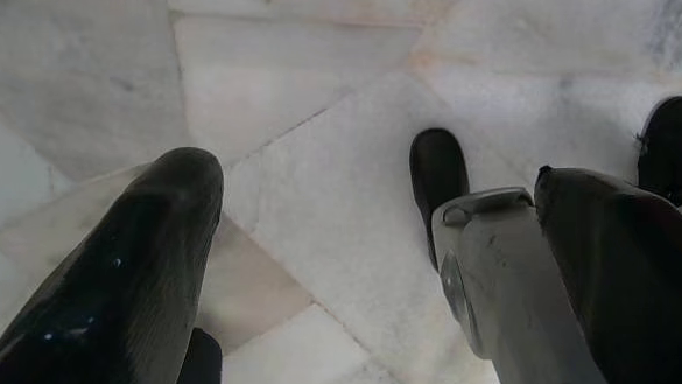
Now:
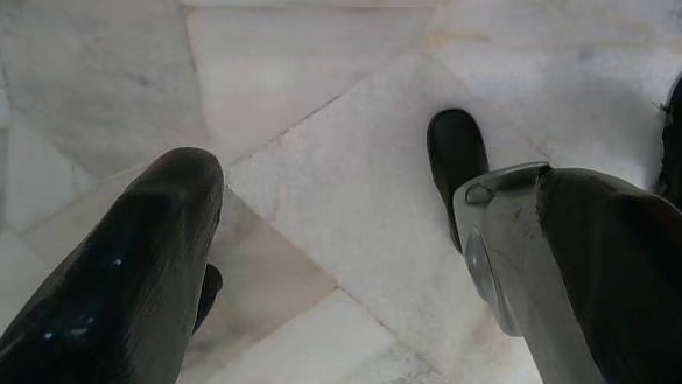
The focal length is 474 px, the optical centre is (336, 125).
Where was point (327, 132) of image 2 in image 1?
[310, 145]
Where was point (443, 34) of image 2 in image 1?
[430, 54]
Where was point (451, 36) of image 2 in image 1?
[438, 57]
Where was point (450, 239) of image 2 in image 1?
[428, 258]
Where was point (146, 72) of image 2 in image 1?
[131, 77]
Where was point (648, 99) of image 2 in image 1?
[625, 128]
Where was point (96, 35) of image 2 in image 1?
[81, 36]
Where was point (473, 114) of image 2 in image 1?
[456, 135]
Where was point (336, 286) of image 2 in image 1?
[312, 301]
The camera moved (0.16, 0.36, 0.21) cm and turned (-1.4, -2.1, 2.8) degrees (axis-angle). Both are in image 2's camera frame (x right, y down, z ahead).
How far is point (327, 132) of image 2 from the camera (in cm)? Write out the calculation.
Match in image 1: (310, 145)
Lens distortion: small
Without the rotation = (310, 145) rotated by (1.4, 2.1, -2.8) degrees = (328, 134)
Shift in y = 134 - 132 = 2 px, too small to triangulate
Depth by eye ≈ 64.1 cm
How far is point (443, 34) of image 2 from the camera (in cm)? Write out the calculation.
Match in image 1: (430, 54)
Lens distortion: small
Without the rotation = (430, 54) rotated by (1.4, 2.1, -2.8) degrees = (445, 37)
Shift in y = 37 - 34 = 3 px, too small to triangulate
Depth by eye ≈ 60.7 cm
